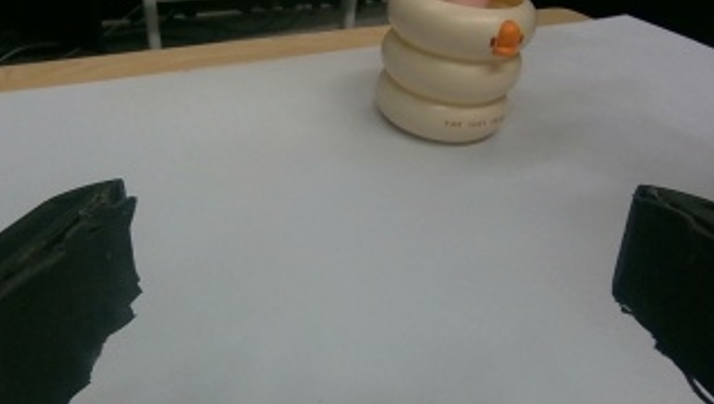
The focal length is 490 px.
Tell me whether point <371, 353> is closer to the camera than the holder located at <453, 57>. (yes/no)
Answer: Yes.
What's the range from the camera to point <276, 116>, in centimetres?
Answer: I'd estimate 37.1 cm.
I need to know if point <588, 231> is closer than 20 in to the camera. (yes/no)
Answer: Yes.
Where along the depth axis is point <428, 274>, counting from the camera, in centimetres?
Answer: Somewhere near 26.4 cm.
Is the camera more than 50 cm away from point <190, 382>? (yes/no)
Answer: No.
